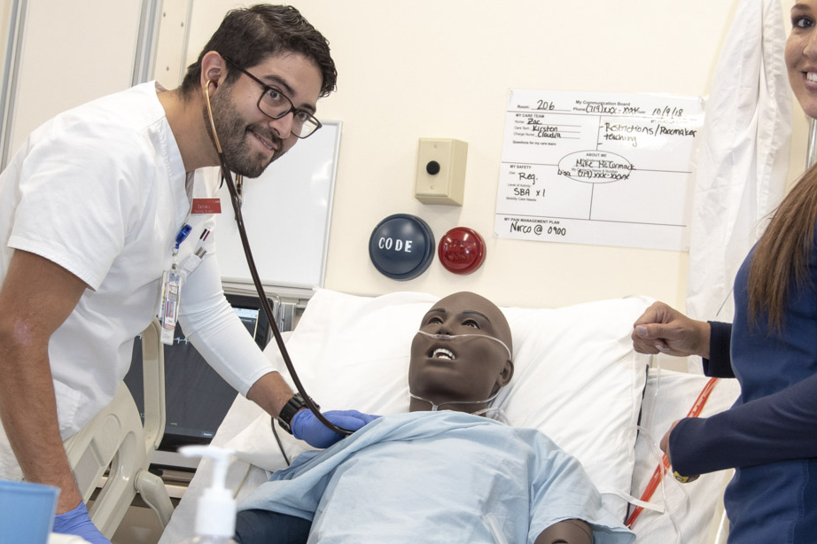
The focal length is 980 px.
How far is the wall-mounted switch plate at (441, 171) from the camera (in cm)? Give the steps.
Edge pixels: (443, 138), (443, 205)
Actual span ≈ 17.2 cm
Span in the image = 205 - 138 = 67 px
Depth = focal length * actual span / span in the image = 980 * 17.2 / 67 = 251.6 cm
